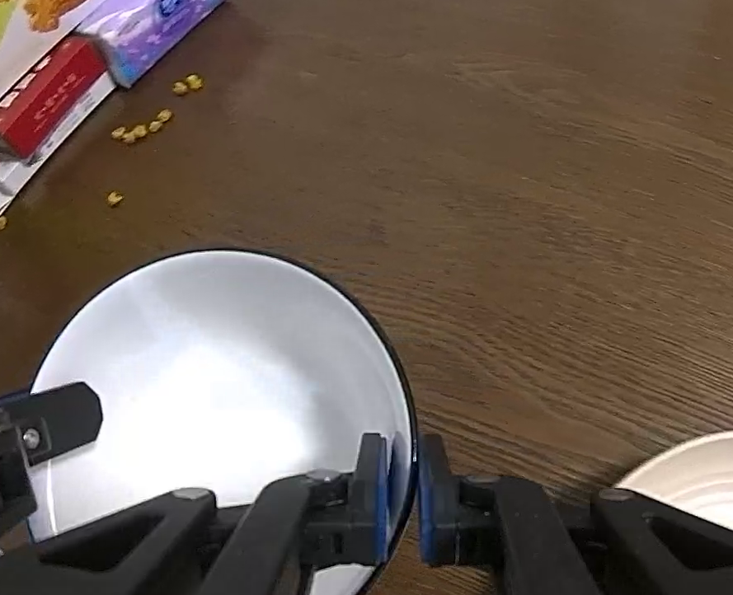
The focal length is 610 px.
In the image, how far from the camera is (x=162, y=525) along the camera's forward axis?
0.261 ft

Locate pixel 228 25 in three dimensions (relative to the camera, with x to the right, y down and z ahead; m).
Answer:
(-0.125, -0.241, 0.501)

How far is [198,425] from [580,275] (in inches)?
9.43

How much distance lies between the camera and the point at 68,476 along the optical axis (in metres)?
0.15

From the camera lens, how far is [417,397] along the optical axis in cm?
31.7

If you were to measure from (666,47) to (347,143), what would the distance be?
265 millimetres

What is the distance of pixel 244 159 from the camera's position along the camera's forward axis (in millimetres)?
417

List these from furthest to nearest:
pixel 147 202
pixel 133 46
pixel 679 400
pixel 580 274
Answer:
pixel 133 46, pixel 147 202, pixel 580 274, pixel 679 400

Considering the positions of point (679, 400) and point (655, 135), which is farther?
point (655, 135)

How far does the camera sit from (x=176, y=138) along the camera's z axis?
1.446 ft

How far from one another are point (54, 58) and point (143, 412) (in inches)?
16.00

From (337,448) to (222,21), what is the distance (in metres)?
0.47

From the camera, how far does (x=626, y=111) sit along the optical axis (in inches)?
15.22

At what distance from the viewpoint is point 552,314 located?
0.33 meters

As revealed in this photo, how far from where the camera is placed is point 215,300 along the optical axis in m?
0.17

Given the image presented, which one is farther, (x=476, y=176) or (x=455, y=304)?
(x=476, y=176)

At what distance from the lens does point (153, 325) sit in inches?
6.63

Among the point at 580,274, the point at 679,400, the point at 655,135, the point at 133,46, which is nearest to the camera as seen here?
the point at 679,400

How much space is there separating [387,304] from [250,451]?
184 millimetres

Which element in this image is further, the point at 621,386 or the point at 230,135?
the point at 230,135

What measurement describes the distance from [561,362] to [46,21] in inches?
18.14

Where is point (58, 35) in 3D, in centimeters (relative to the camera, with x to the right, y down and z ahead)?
(-26.0, -22.0, 43.6)

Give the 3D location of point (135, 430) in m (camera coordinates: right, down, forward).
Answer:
(-0.068, 0.039, 0.168)
